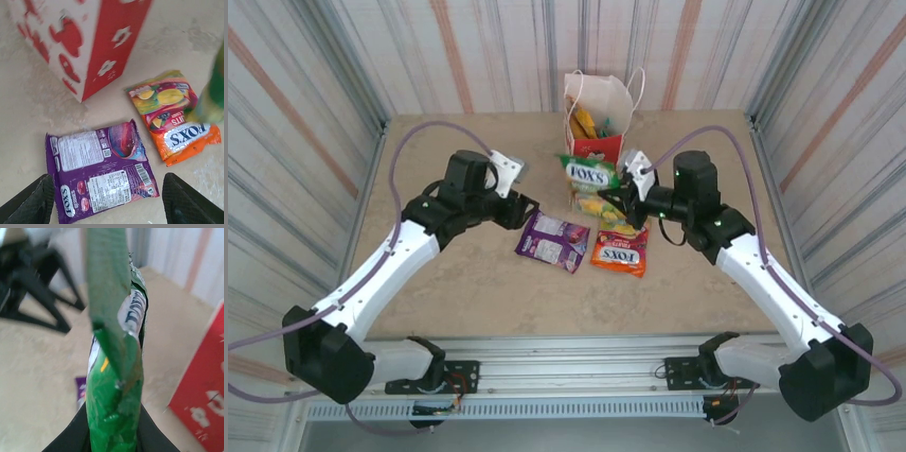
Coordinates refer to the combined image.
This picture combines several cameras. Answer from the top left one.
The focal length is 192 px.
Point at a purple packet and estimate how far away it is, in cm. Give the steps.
Pixel: (97, 172)
Edges: (92, 130), (108, 208)
Size in the image = √((108 − 92)² + (208 − 130)²) = 80 px
True size ≈ 11.7 cm
Distance = focal length × true size / size in the image = 192 × 11.7 / 80 = 28.1 cm
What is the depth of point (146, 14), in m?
0.267
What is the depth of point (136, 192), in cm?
28.2
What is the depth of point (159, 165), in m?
0.329
